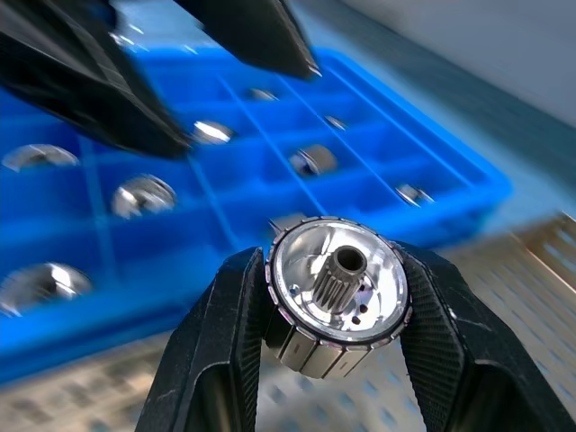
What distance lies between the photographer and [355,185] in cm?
22.9

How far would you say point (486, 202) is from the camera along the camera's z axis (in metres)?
0.207

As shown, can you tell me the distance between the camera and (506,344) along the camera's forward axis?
6.2 cm

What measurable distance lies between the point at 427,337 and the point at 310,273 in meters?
0.029

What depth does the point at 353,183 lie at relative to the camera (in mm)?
227

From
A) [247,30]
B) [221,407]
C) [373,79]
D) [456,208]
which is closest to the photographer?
[221,407]

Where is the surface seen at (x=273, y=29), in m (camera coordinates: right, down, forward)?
(-0.003, -0.060, 0.112)

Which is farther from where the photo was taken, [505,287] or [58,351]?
[505,287]

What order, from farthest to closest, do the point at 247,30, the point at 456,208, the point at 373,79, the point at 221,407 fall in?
the point at 373,79
the point at 456,208
the point at 247,30
the point at 221,407

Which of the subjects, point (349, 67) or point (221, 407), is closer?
point (221, 407)

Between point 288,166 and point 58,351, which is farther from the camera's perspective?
point 288,166

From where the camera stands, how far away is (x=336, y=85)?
332 mm

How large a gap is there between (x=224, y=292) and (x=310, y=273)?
2.3 centimetres

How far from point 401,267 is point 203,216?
122 millimetres

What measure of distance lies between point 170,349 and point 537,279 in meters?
0.266

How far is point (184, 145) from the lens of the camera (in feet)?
0.254

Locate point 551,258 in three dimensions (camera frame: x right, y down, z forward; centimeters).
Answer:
(19.1, 2.9, 25.1)

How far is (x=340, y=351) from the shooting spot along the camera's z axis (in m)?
0.075

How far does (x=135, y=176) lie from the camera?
0.203m

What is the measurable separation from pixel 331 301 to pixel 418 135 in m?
0.221

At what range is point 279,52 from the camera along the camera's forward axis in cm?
11.4

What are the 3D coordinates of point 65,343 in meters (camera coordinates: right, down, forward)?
(-0.072, 0.041, 0.117)

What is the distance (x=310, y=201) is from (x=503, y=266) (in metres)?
0.147
